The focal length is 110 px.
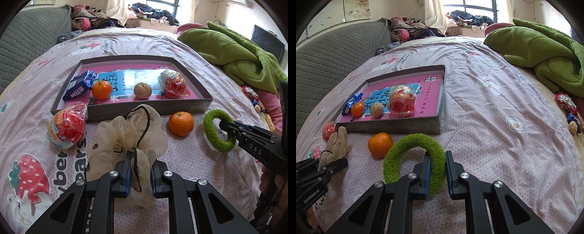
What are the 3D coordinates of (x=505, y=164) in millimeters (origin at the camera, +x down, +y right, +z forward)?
(52, 86, 118)

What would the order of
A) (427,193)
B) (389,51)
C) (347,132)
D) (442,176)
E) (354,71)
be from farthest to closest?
(389,51) > (354,71) > (347,132) > (442,176) > (427,193)

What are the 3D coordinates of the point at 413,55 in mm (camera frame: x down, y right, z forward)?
(-380, -137, 501)

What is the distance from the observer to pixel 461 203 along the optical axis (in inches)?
3.75

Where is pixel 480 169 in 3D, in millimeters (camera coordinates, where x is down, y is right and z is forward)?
(54, 52, 121)

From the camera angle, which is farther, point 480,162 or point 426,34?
point 426,34

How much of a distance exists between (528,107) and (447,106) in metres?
0.177

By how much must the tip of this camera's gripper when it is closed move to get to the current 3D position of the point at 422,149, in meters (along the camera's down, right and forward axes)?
(-0.003, -0.025, 0.020)

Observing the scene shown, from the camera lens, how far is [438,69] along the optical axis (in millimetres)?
298

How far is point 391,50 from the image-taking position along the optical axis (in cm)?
70.9

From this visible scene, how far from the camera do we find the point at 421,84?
27.5 centimetres

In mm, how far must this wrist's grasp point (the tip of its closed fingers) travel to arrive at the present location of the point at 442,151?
23

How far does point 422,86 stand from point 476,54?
0.367 meters

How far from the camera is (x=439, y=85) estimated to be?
0.259m

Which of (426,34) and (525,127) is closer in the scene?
(525,127)

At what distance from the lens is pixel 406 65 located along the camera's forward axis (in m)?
0.403

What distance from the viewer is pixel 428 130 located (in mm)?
164

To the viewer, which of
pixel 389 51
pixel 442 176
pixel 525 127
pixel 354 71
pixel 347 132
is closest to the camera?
pixel 442 176

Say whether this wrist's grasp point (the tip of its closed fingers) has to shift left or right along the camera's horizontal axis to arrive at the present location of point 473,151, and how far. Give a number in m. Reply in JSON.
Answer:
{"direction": "right", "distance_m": 0.045}

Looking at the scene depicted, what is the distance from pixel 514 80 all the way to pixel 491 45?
456mm

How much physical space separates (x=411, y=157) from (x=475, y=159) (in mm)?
86

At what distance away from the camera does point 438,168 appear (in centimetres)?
9.7

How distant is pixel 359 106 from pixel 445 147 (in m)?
0.224

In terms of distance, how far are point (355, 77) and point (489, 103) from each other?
65.8 centimetres

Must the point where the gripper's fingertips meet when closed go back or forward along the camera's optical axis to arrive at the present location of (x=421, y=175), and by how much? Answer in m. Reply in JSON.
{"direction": "back", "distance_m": 0.053}

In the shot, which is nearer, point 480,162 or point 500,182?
point 500,182

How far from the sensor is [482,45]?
47.8 centimetres
